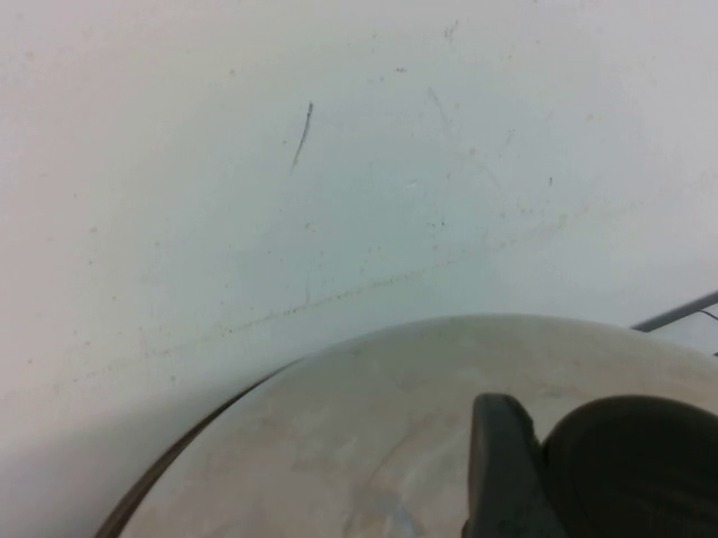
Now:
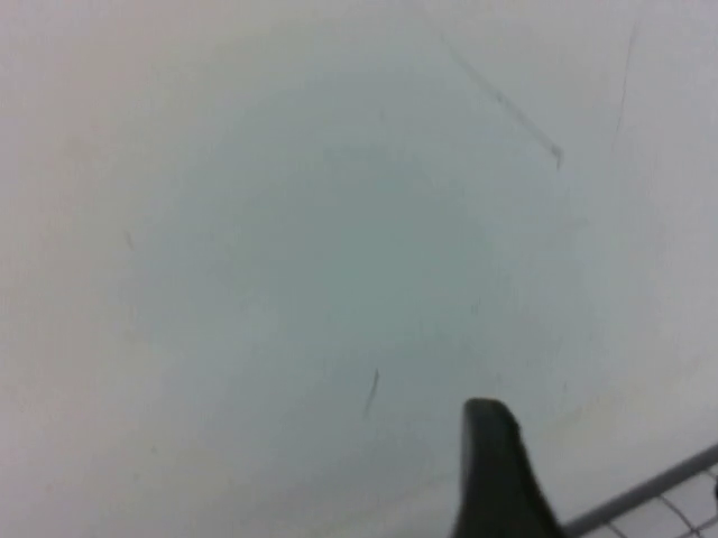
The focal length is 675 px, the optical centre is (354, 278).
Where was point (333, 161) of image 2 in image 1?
out of view
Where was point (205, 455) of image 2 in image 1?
[64, 182]
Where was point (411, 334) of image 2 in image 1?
[365, 42]
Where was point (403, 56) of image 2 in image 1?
out of view
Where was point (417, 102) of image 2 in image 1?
out of view
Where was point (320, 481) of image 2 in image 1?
[237, 257]
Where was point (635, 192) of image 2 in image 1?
out of view
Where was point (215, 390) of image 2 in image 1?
[71, 69]
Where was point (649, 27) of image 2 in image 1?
out of view
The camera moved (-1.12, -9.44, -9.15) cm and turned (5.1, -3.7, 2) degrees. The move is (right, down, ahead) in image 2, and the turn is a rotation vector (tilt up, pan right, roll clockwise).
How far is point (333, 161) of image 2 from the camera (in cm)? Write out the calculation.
Same point in image 1: out of view, so can't triangulate
Depth ~ 27.6 cm
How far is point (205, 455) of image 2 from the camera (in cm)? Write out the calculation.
Same point in image 1: (64, 182)
Lens distortion: small
Without the rotation = (64, 182) rotated by (-5.1, 3.7, -2) degrees = (114, 253)
Shift in y = 253 - 455 = -202 px
Pixels from centre = 253 - 278 = -25 px
Depth = (focal length * move down - pixels from centre * move ahead) / shift = (675 * (-9.44) - (-25) * (-9.15)) / (-202) = (-6372 - 228.75) / (-202) = -6600.75 / (-202) = 32.7 cm
